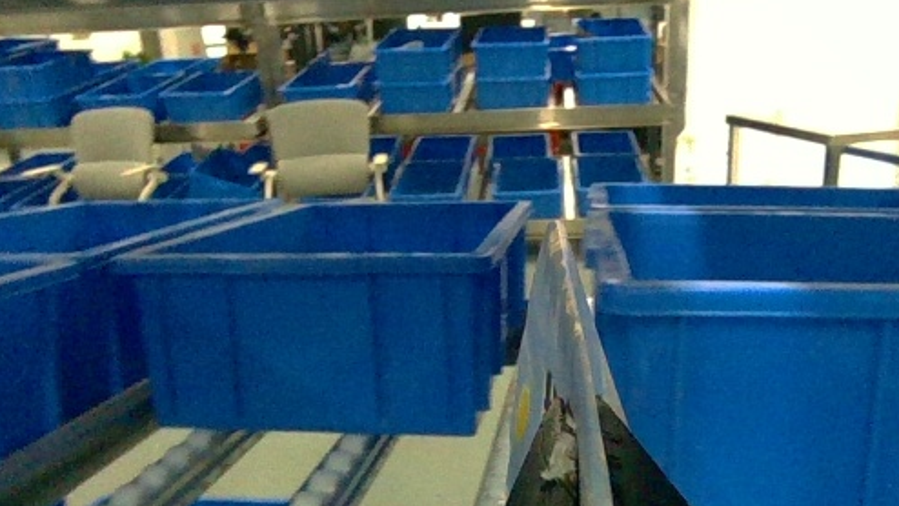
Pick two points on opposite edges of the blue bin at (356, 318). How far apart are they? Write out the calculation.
Actual span ≈ 33.7 cm
Edge pixels: (142, 318), (508, 318)
Span in pixels = 508 - 142 = 366 px
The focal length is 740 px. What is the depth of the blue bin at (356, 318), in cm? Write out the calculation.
Distance = focal length · actual span / span in pixels = 740 · 33.7 / 366 = 68.1 cm
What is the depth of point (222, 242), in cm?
80.3
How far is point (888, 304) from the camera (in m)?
0.358
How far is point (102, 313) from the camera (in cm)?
70.5
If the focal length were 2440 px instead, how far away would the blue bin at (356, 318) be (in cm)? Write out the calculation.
Distance = focal length · actual span / span in pixels = 2440 · 33.7 / 366 = 224.7 cm
